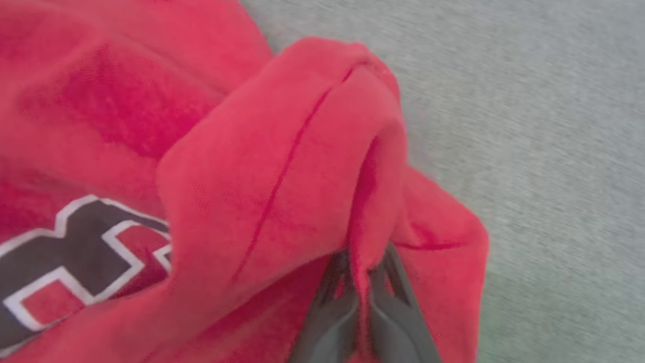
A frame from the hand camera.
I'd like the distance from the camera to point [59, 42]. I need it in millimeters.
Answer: 142
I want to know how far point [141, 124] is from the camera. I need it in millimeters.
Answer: 139
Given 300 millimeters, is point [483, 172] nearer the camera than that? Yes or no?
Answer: yes
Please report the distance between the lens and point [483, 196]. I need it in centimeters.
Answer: 15.5
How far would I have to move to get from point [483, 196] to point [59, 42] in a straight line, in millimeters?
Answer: 176
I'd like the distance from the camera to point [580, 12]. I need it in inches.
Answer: 7.6
